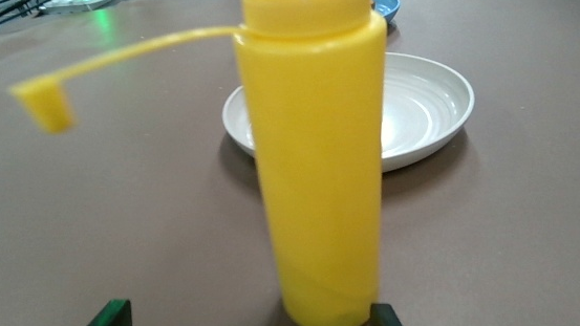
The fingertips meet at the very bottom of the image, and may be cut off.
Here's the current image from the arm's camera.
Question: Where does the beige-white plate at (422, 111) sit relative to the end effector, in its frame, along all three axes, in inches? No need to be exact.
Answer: right: 5, then up: 3, then forward: 7

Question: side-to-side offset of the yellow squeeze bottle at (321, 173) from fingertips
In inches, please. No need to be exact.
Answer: right: 1

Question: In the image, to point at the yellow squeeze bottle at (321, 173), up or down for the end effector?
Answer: up

